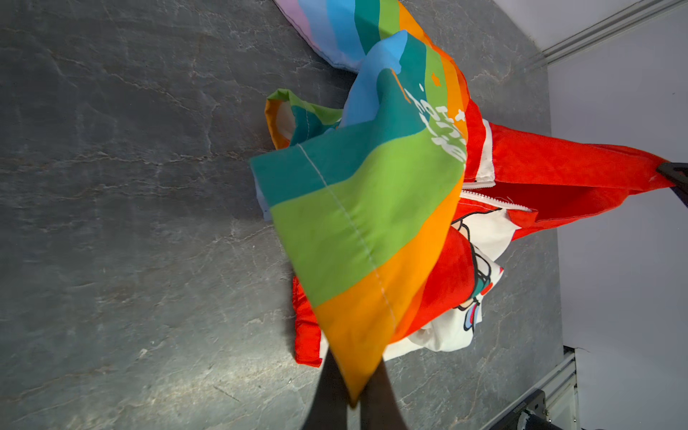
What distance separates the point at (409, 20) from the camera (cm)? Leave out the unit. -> 31.0
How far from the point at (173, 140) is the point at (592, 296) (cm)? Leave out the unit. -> 84.4
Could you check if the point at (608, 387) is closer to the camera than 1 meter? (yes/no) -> yes
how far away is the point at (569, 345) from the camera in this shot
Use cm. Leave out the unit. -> 60.4
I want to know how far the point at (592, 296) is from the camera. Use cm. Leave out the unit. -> 57.1
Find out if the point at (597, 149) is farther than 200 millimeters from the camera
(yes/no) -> yes
